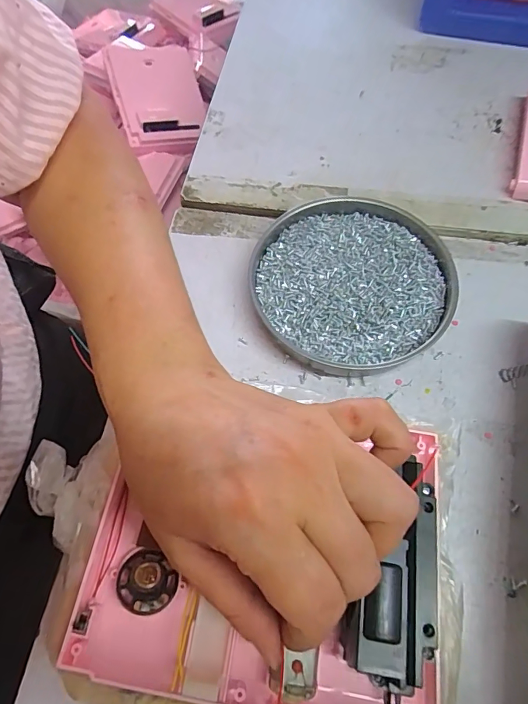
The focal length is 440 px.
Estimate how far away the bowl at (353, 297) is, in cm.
30.6
